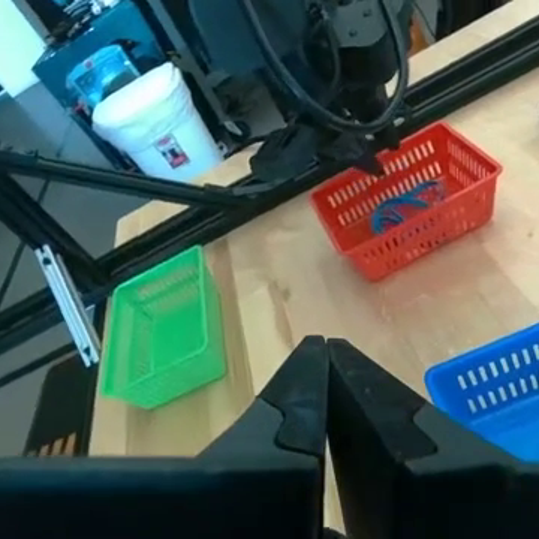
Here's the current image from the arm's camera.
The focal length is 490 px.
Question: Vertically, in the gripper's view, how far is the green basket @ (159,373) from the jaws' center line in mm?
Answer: Down: 177mm

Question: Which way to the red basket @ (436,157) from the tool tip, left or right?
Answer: Right

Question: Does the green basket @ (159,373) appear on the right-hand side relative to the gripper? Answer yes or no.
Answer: No

